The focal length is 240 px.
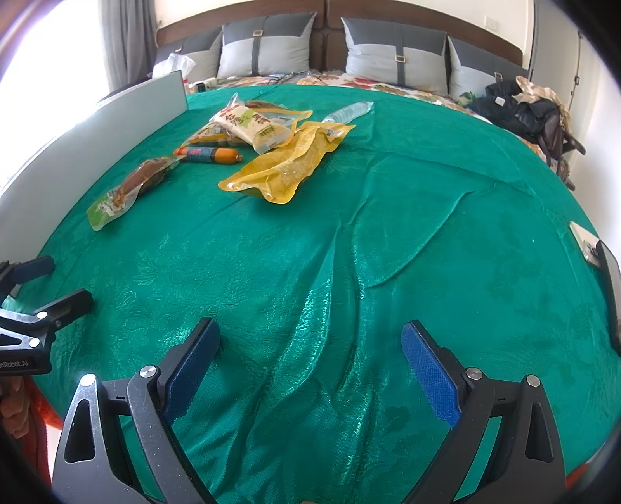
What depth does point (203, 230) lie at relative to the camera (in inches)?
6.29

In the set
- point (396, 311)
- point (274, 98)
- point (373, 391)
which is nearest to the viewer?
point (373, 391)

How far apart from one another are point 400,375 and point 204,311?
0.347ft

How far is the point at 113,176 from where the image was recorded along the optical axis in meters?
0.235

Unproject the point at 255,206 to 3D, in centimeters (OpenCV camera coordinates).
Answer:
(-3.8, -3.7, 17.4)

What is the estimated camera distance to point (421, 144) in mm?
253

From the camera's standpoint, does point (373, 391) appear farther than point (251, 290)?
No

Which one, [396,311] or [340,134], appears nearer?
[396,311]

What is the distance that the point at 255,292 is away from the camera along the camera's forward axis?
0.128 m

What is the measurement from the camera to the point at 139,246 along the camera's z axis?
0.495 ft

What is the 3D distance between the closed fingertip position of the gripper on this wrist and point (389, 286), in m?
0.049

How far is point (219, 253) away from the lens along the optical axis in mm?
146

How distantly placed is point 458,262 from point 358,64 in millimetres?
1242

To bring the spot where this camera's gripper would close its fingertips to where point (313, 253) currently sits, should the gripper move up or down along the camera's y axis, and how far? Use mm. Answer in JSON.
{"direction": "up", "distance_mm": 38}

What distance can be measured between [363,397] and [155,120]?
1.602 feet

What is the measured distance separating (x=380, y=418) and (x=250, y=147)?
10.38 inches

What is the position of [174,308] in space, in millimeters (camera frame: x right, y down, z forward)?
(-76, 30, 120)

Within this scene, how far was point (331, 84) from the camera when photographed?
0.795 meters

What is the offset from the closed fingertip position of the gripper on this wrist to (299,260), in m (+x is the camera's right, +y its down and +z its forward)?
(-0.006, -0.034, 0.012)

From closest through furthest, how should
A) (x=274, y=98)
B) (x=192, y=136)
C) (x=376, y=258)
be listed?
(x=376, y=258) → (x=192, y=136) → (x=274, y=98)

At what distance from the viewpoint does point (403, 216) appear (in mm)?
167

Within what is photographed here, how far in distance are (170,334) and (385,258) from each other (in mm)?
133

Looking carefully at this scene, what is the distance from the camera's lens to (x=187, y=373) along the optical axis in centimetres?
7.4

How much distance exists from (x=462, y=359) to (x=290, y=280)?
4.18 inches

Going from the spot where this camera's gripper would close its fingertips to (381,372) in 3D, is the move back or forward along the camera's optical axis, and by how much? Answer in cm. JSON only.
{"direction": "back", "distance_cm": 3.0}

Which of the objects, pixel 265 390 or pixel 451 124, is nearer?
pixel 265 390

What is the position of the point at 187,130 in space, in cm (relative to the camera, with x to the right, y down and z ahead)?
(-18.9, -19.8, 30.6)
